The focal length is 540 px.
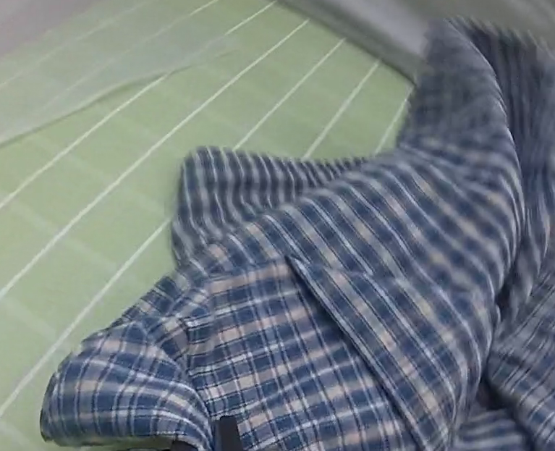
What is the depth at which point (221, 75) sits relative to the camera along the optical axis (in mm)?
387

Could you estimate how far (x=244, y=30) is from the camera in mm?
441

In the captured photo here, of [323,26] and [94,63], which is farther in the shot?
[323,26]

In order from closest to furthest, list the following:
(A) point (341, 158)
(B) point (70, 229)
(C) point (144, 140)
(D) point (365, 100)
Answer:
(B) point (70, 229) → (C) point (144, 140) → (A) point (341, 158) → (D) point (365, 100)

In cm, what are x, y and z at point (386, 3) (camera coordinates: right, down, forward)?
(10.6, -20.9, 47.0)

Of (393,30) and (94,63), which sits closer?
(94,63)

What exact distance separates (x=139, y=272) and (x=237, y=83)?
18.4cm

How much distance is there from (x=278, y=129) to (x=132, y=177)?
113mm

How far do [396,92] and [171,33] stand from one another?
7.69 inches

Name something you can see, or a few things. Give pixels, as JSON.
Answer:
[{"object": "blue plaid shirt", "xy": [390, 311]}]

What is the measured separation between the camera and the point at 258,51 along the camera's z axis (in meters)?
0.42

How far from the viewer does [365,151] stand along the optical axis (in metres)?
0.38

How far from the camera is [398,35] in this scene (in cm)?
47.4

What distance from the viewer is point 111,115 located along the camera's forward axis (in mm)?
325

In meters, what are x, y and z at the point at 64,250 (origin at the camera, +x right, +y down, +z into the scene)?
(-0.106, 0.011, 0.254)

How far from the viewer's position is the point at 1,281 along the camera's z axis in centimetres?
23.2

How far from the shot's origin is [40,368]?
0.21m
